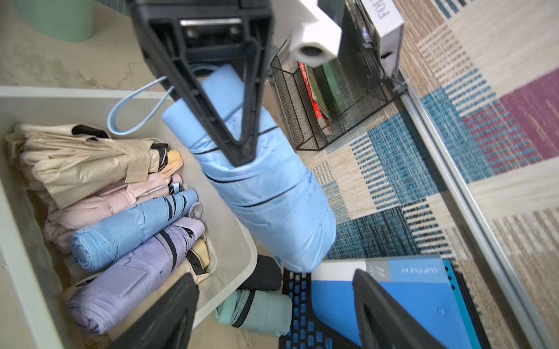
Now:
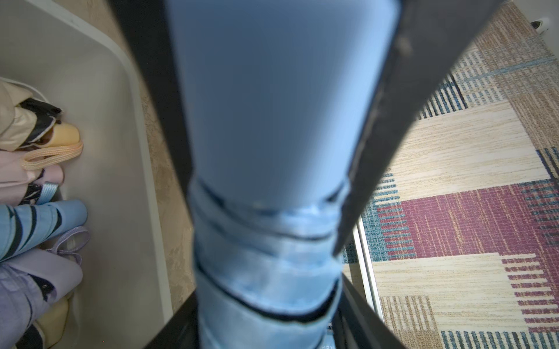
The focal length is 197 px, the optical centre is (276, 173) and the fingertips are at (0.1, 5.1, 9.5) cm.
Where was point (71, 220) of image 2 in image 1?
[190, 199]
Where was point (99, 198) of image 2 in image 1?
[199, 185]
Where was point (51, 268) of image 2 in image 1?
[189, 223]
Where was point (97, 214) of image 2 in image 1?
[202, 194]
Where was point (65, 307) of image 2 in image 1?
[204, 245]
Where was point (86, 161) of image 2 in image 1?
[189, 167]
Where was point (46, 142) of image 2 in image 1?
[167, 163]
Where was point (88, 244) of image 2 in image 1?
[203, 211]
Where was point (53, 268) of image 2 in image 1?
[190, 223]
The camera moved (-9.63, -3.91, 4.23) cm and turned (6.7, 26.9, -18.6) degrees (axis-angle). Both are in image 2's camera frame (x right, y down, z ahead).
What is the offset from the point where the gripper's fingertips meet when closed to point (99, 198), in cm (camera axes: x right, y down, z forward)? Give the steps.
Same point in image 1: (199, 185)
Lens distortion: small
Corrected for the turn = (199, 185) rotated by (-6.7, -26.9, 18.6) degrees = (52, 163)
Parallax in x = 52 - 99 = -47 px
Pixels from centre = 52 - 276 = -224 px
Depth = (focal length * move right - pixels from centre * move ahead) / parallax = (197 * (-9.63) - (-224) * 4.23) / (-47) = (-1897.11 - (-947.52)) / (-47) = -949.59 / (-47) = 20.2 cm
Right of the camera ~ -18.2 cm
Down from the camera ~ 2.4 cm
Offset = (right, down, depth) - fingertips = (-18.2, 2.4, 20.2) - (0.1, 5.1, 9.5) = (-18.3, -2.7, 10.7) cm
If I closed now, would that point be between the fingertips? no
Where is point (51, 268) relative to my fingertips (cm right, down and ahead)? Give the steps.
Same point in image 1: (189, 223)
Lens distortion: small
Corrected for the turn = (189, 223) rotated by (-6.7, -26.9, 18.6) degrees = (3, 212)
Parallax in y = 212 - 268 = -56 px
Pixels from centre = 212 - 173 = 39 px
Depth = (focal length * move down - pixels from centre * move ahead) / parallax = (197 * (-3.91) - 39 * 4.23) / (-56) = (-770.27 - 164.97) / (-56) = -935.24 / (-56) = 16.7 cm
Right of the camera ~ -19.2 cm
Down from the camera ~ 7.6 cm
Offset = (right, down, depth) - fingertips = (-19.2, 7.6, 16.7) - (0.1, 5.1, 9.5) = (-19.3, 2.5, 7.2) cm
If I closed now, would that point be between the fingertips? no
